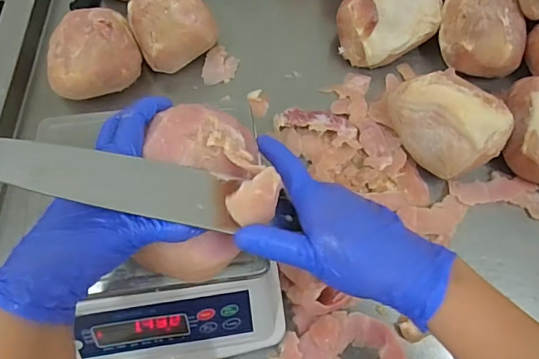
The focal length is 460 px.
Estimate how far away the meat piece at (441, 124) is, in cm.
55.7
